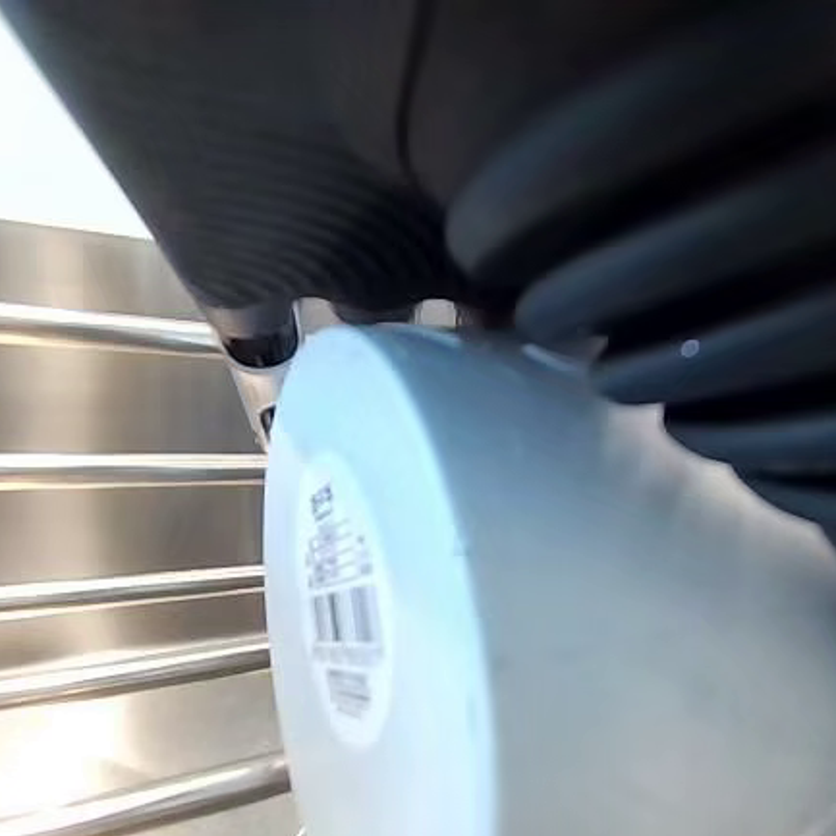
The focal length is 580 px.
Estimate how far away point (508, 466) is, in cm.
6.1
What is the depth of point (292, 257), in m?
0.078
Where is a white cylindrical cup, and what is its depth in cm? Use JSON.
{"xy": [584, 690], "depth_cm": 5.7}
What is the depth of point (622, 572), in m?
0.062
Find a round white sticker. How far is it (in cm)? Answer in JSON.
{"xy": [344, 578], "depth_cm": 7.3}
